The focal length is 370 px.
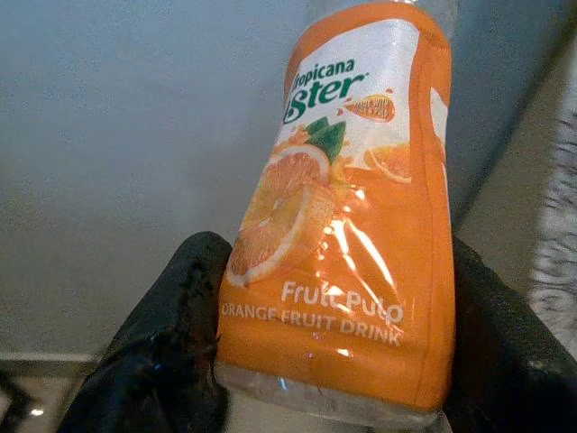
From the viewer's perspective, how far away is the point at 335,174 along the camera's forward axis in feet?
0.25

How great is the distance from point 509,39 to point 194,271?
37.0cm

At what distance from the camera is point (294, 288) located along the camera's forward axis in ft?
0.22

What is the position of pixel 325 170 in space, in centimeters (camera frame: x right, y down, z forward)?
(0.8, -0.9, 7.7)

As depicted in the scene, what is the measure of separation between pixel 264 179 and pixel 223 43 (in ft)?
0.92

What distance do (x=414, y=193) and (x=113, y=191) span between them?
0.44m

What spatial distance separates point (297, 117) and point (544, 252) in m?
0.23

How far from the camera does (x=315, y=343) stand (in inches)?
2.49

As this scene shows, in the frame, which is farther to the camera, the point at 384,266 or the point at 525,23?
the point at 525,23

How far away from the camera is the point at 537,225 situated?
246mm

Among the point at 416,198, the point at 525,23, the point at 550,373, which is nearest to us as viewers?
the point at 550,373

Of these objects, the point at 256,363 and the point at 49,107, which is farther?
the point at 49,107

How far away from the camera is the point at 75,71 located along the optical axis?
0.34 metres

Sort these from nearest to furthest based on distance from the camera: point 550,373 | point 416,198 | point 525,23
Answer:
1. point 550,373
2. point 416,198
3. point 525,23

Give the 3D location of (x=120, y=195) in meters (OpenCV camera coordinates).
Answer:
(-0.208, -0.022, 0.450)

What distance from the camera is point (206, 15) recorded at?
310 millimetres

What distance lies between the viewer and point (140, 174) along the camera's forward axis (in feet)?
1.40

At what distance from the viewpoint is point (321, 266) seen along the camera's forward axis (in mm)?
67

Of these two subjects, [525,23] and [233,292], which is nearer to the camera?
[233,292]

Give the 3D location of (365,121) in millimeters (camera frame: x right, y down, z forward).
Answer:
(17, -21, 82)

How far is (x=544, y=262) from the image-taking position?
0.24 metres

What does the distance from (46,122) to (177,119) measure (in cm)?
13.6

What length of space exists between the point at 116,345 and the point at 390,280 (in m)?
0.05
